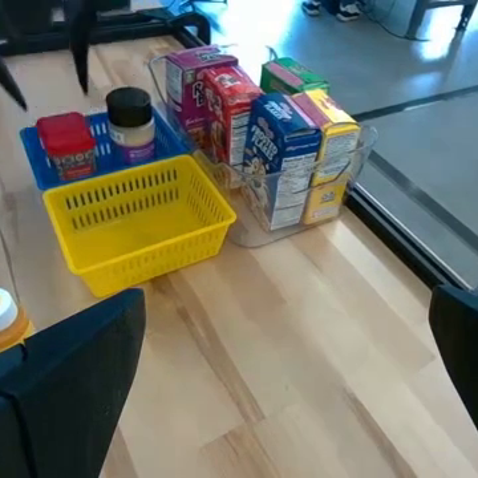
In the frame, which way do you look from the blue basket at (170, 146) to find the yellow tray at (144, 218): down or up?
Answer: down
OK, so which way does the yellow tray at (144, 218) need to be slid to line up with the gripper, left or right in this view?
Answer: right
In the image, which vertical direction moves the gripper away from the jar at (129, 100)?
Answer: down
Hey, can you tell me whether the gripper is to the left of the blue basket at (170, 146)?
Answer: No.
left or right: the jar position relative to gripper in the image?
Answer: left
